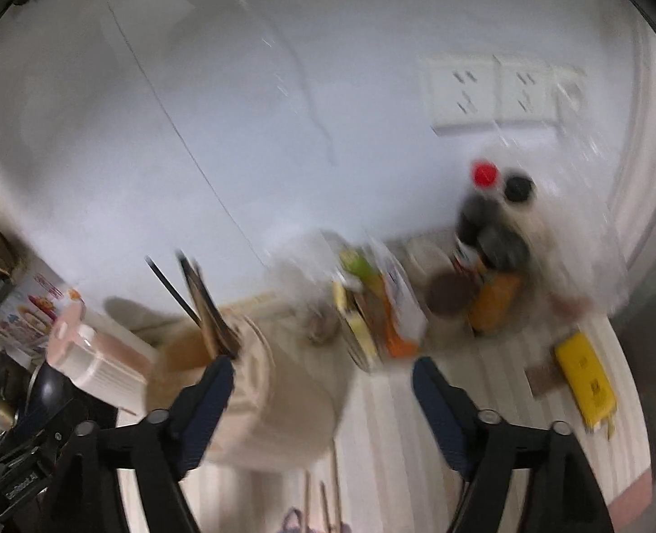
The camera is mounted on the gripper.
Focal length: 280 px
Looking at pixel (104, 270) and pixel (415, 507), what sits nearer the lens is pixel (415, 507).
Pixel (104, 341) lies at roughly 282 mm from the camera.
The Euclidean distance from pixel (104, 270) to pixel (317, 311) measures 372 mm.
From where the picture was taken, pixel (317, 311) is about 422 mm away.
Pixel (496, 121) lies at roughly 258 mm from the camera.
From the viewpoint of this photo, pixel (350, 456) is 302 mm away.
From the viewpoint of this photo, pixel (302, 461) is 278 mm away.
